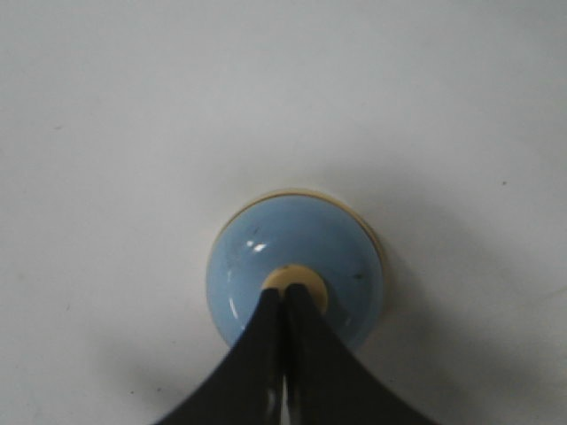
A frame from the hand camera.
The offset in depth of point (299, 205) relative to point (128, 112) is -24 mm.
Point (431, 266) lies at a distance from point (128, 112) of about 126 mm.
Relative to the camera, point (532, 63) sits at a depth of 157 mm.
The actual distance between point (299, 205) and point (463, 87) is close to 76 mm.
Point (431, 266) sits 160 mm from the camera.
